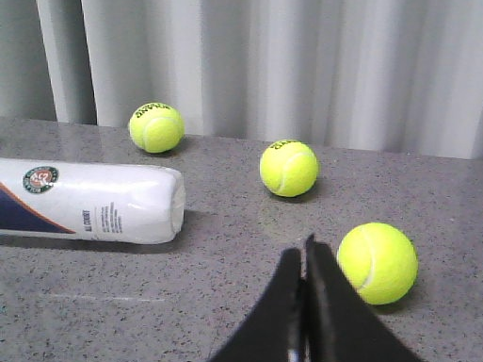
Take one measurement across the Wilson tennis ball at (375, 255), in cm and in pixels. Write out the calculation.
Physical size ≈ 6.5 cm
Opposite edges: (355, 228), (404, 294)
Size in the image = sqrt((404 - 355)^2 + (294 - 228)^2) = 82 px
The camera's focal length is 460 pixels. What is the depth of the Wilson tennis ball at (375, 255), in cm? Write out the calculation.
Depth = focal length * physical size / size in the image = 460 * 6.5 / 82 = 36.5 cm
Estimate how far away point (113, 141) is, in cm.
66.1
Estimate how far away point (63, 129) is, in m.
0.688
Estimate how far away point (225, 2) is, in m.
0.628
